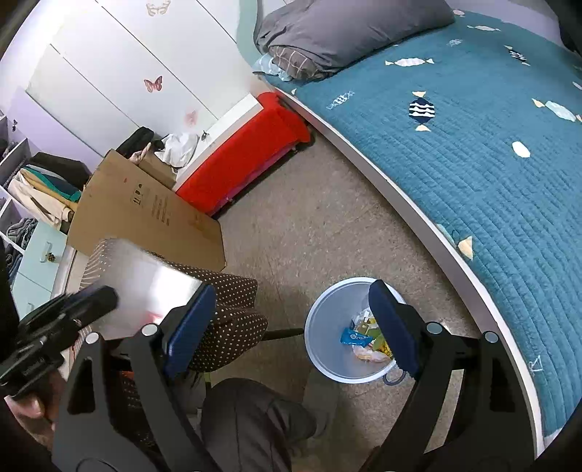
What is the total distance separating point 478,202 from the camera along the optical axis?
0.26 meters

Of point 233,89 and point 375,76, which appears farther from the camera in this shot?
point 233,89

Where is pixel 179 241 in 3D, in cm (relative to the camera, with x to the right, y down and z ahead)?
(-53.2, 8.4, 96.8)

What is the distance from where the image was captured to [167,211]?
994 mm

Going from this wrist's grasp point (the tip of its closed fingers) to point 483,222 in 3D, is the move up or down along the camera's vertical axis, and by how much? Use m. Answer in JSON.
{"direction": "up", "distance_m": 0.039}

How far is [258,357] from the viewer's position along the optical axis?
0.81m

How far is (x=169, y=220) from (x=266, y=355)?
30.10 inches

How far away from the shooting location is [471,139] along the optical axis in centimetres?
30.3

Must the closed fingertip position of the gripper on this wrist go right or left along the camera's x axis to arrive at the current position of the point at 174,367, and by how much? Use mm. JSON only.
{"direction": "left", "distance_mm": 43}

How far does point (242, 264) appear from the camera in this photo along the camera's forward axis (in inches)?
43.66

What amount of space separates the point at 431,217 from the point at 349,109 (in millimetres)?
386

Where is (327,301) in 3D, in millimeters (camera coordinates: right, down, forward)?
(91, 196, 540)

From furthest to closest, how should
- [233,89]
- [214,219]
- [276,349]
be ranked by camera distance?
[214,219], [233,89], [276,349]

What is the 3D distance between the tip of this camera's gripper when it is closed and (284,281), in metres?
0.82

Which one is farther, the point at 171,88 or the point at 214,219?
the point at 214,219

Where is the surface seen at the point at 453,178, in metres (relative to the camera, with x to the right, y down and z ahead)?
(0.273, -0.078, 0.301)

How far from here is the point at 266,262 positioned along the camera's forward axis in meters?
1.02

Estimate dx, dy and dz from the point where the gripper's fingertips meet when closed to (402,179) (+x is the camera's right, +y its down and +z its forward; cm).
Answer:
(20.0, -11.8, 24.0)

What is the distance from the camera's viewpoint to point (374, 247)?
780mm

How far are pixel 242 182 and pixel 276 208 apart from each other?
287mm

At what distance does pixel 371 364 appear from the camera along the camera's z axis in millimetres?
537

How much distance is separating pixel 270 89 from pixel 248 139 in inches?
17.65

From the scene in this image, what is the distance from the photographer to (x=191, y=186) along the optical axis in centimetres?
116.4

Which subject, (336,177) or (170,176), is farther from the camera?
(170,176)

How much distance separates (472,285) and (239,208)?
125.1 centimetres

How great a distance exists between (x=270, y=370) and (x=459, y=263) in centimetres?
78.4

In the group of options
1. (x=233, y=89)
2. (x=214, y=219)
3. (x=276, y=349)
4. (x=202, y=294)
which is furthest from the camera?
(x=214, y=219)
